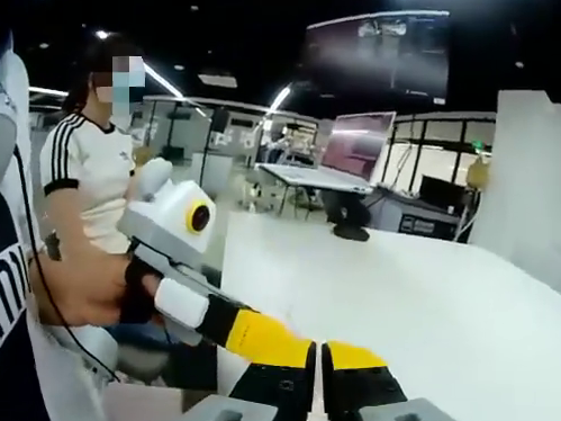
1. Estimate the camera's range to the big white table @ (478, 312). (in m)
0.291 m
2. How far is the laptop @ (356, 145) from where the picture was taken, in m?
0.718 m
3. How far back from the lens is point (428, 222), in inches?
84.4 in
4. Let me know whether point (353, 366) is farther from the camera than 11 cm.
Nope
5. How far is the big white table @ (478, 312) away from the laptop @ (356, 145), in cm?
59.1 cm
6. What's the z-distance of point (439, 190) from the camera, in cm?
276.3 cm
